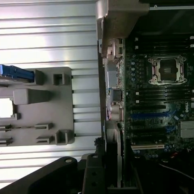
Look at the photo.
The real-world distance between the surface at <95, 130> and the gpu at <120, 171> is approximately 13 in.
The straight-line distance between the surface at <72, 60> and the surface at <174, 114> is 12 in.
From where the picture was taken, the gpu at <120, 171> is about 5 in away.
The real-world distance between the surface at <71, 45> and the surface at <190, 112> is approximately 14 in.
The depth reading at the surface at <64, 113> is 17 in.
